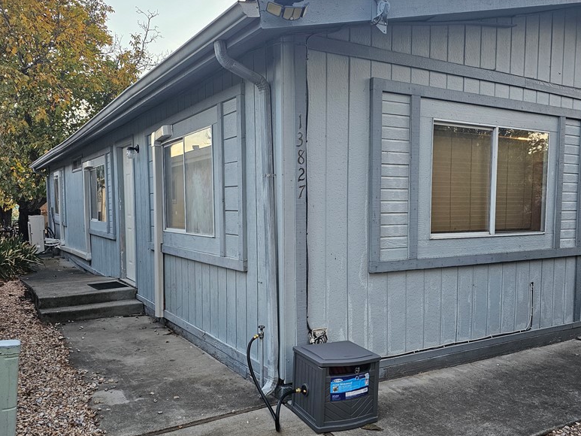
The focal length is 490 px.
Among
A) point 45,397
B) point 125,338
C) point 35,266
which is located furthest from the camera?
point 35,266

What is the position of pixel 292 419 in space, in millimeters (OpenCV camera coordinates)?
(11, 1358, 3230)

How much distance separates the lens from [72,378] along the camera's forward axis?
4040mm

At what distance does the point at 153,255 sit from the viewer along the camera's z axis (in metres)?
6.13

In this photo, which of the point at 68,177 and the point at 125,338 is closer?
the point at 125,338

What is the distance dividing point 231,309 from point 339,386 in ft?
5.05

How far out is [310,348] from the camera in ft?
10.9

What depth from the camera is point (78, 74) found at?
50.4 ft

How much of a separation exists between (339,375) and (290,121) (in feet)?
5.75

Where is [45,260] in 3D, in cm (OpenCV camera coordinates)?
(-591, 104, 1205)

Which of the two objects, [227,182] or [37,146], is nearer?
[227,182]

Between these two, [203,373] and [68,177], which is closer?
[203,373]

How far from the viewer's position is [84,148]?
989cm

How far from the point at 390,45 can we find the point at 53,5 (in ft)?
44.0

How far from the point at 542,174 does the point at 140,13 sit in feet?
60.2

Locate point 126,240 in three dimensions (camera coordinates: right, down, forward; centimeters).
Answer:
(-246, 35, 747)

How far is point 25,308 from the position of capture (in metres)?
6.73

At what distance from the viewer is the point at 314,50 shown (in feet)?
11.8

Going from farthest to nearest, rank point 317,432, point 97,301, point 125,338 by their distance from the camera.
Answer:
1. point 97,301
2. point 125,338
3. point 317,432

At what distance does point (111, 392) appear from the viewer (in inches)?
148

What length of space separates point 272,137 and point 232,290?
1438 millimetres

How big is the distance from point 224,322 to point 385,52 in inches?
106

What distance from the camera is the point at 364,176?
3.84 m
